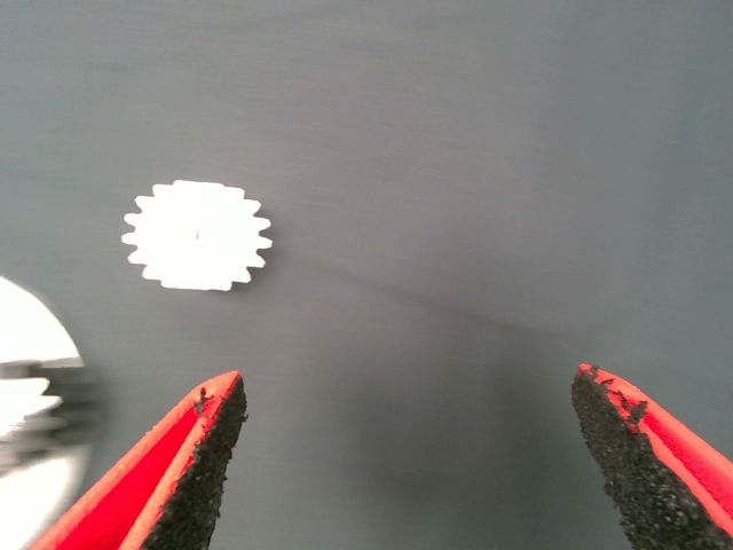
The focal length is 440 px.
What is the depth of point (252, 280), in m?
0.195
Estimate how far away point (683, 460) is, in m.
0.070
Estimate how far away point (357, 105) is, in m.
0.201
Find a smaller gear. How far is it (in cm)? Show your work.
Position in the image: (197, 240)
Opposite edges: (133, 230), (271, 241)
Size in the image = sqrt((271 - 133)^2 + (241 - 230)^2) = 138 px
Real size: about 5.9 cm
Depth = focal length * real size / size in the image = 440 * 5.9 / 138 = 18.8 cm
